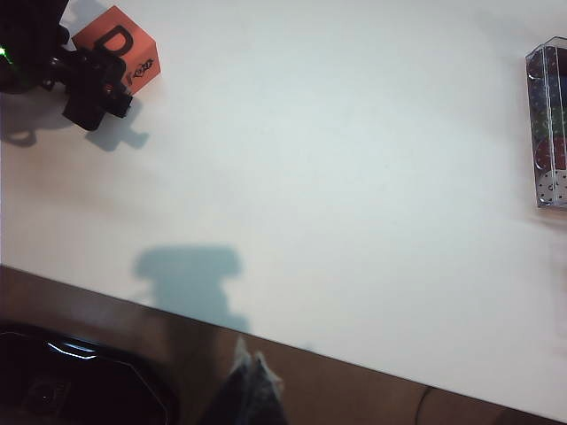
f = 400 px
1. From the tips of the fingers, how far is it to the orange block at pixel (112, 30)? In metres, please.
0.364 m
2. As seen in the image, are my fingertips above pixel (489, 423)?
yes
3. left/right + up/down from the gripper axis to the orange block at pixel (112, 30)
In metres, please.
0.155 m to the left, 0.030 m up
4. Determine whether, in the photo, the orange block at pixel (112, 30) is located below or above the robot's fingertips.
above
